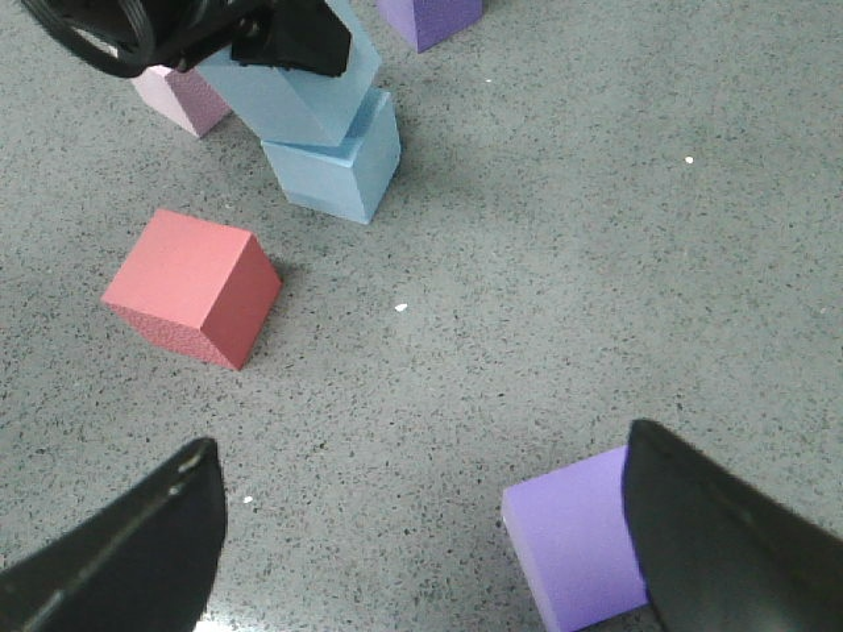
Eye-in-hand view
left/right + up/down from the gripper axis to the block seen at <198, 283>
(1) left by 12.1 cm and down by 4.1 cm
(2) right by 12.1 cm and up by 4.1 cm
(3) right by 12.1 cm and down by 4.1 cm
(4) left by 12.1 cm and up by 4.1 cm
1

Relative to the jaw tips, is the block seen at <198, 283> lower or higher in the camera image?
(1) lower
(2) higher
2

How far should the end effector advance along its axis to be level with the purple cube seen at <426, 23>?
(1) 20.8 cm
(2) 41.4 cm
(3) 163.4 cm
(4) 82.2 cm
2

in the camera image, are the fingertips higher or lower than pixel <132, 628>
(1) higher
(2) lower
1

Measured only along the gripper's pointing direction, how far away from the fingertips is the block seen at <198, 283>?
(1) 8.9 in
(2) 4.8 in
1

